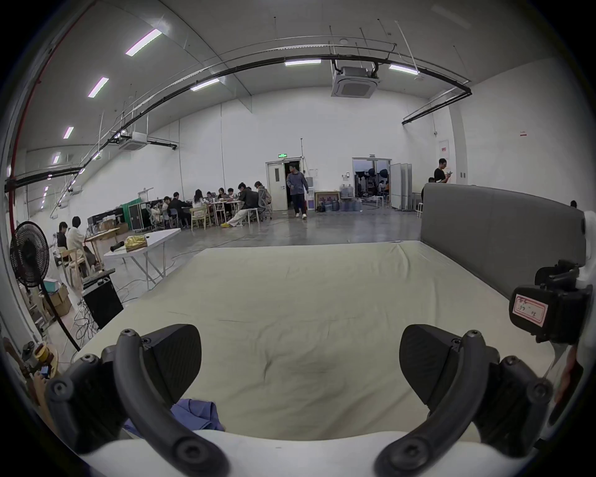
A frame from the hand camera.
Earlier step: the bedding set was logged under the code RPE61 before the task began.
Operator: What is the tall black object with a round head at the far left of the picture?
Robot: It is a standing electric fan.
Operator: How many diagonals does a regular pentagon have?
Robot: Five diagonals.
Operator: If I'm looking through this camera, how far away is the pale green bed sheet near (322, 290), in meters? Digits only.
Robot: 0.81
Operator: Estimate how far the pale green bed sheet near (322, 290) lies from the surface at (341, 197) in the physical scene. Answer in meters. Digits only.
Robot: 6.07
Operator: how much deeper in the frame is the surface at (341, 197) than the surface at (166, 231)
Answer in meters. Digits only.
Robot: 5.13
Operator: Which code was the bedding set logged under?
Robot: The bedding set was logged under the code RPE61.
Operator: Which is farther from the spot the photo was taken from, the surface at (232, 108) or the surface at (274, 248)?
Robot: surface at (232, 108)
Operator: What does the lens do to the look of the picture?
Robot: It gives a curved fisheye view with dark corners.
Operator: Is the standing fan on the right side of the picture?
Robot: No, it's on the left.
